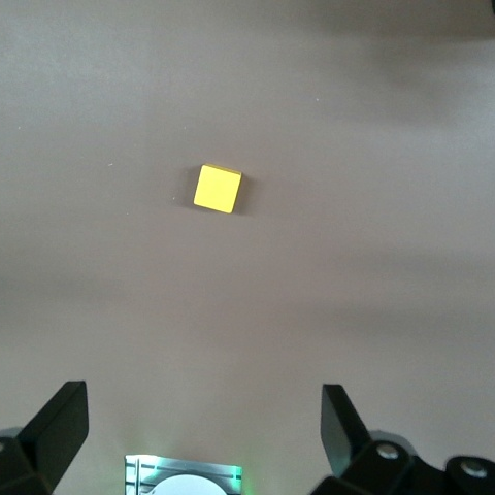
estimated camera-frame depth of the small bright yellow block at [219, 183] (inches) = 19.4
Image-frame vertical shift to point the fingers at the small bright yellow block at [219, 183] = up
